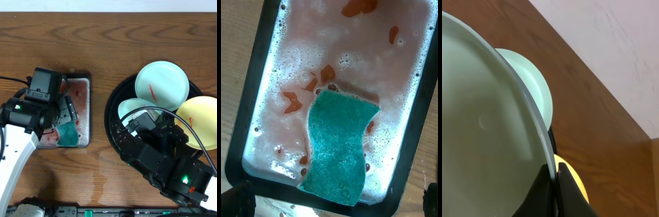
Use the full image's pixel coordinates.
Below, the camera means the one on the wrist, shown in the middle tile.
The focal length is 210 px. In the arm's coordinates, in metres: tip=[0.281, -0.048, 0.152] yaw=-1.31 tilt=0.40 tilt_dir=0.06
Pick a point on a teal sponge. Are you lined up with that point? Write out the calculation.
Teal sponge: pixel (338, 147)
Spot straight below the gripper: (328, 141)
Gap right in the picture ≈ 0.011 m
Gap up in the picture ≈ -0.006 m
Picture right, in the arm's axes = (cos(yaw), sin(yaw)) = (cos(-1.31), sin(-1.31)) = (0.258, -0.966)
Picture up, in the arm's axes = (-sin(yaw), cos(yaw)) = (0.966, 0.258)
Move = gap right × picture right + gap up × picture up = 0.011 × (0.258, -0.966) + (-0.006) × (0.966, 0.258) = (-0.003, -0.012) m
Target = tip + move = (0.281, -0.048) + (-0.003, -0.012) = (0.278, -0.060) m
Distance to move = √((-0.003)² + (-0.012)²) = 0.012 m
Lined up (within 0.02 m)? 0.012 < 0.02, so yes
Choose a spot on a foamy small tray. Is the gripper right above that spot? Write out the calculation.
Foamy small tray: pixel (419, 124)
Spot straight below the gripper: (328, 141)
Gap right in the picture ≈ 0.103 m
Gap up in the picture ≈ 0.018 m
Picture right, in the arm's axes = (cos(yaw), sin(yaw)) = (cos(-1.31), sin(-1.31)) = (0.258, -0.966)
Picture up, in the arm's axes = (-sin(yaw), cos(yaw)) = (0.966, 0.258)
Move = gap right × picture right + gap up × picture up = 0.103 × (0.258, -0.966) + 0.018 × (0.966, 0.258) = (0.044, -0.095) m
Target = tip + move = (0.281, -0.048) + (0.044, -0.095) = (0.325, -0.143) m
Distance to move = √(0.044² + (-0.095)²) = 0.105 m
Lined up (within 0.02 m)? 0.105 ≥ 0.02, so no
